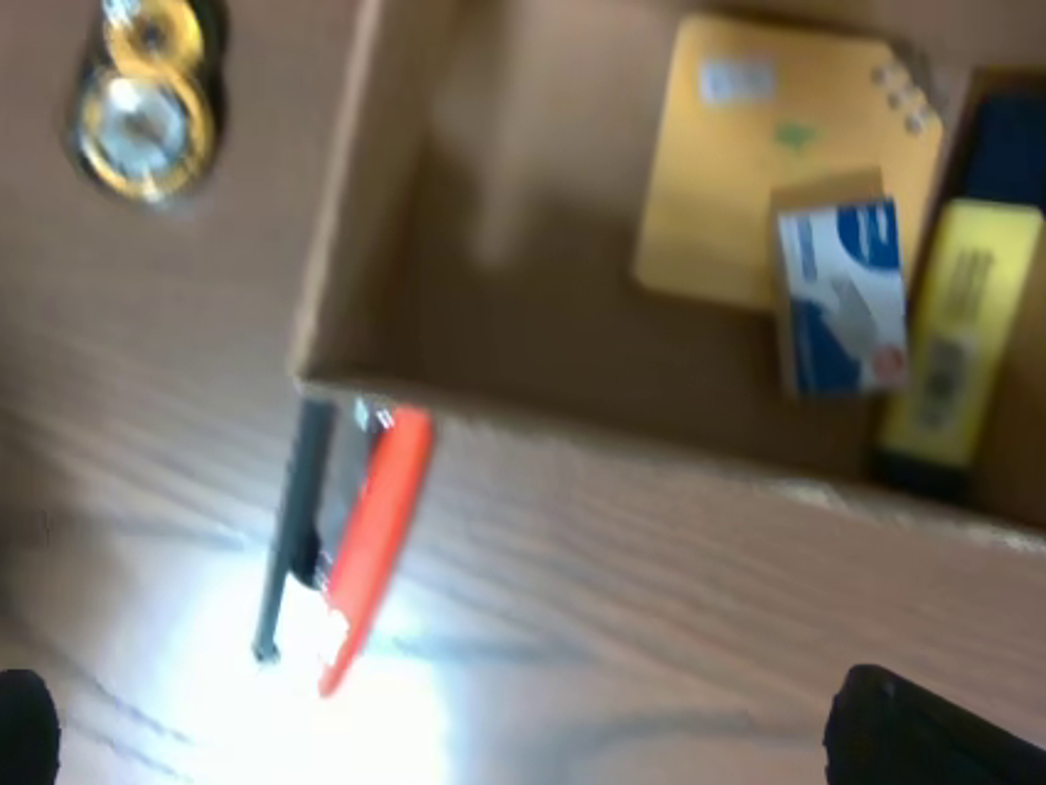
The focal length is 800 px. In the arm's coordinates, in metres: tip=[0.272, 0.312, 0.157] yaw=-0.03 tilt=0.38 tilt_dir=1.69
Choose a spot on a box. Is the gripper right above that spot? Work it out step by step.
Box: pixel (481, 318)
Going straight down, the gripper lands at: (465, 521)
Error right in the picture ≈ 0.005 m
Error up in the picture ≈ 0.065 m
Picture right, in the arm's axes = (cos(yaw), sin(yaw)) = (cos(-0.03), sin(-0.03)) = (1.000, -0.030)
Picture up, in the arm's axes = (-sin(yaw), cos(yaw)) = (0.030, 1.000)
Move = error right · picture right + error up · picture up = 0.005 · (1.000, -0.030) + 0.065 · (0.030, 1.000) = (0.007, 0.065) m
New position = tip + move = (0.272, 0.312) + (0.007, 0.065) = (0.279, 0.377) m
Distance to move = √(0.007² + 0.065²) = 0.065 m
Lined up (within 0.02 m)? 0.065 ≥ 0.02, so no
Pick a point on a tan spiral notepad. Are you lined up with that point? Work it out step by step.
Tan spiral notepad: pixel (798, 109)
Going straight down, the gripper lands at: (465, 521)
Error right in the picture ≈ 0.097 m
Error up in the picture ≈ 0.125 m
Picture right, in the arm's axes = (cos(yaw), sin(yaw)) = (cos(-0.03), sin(-0.03)) = (1.000, -0.030)
Picture up, in the arm's axes = (-sin(yaw), cos(yaw)) = (0.030, 1.000)
Move = error right · picture right + error up · picture up = 0.097 · (1.000, -0.030) + 0.125 · (0.030, 1.000) = (0.101, 0.122) m
New position = tip + move = (0.272, 0.312) + (0.101, 0.122) = (0.373, 0.434) m
Distance to move = √(0.101² + 0.122²) = 0.158 m
Lined up (within 0.02 m)? 0.158 ≥ 0.02, so no
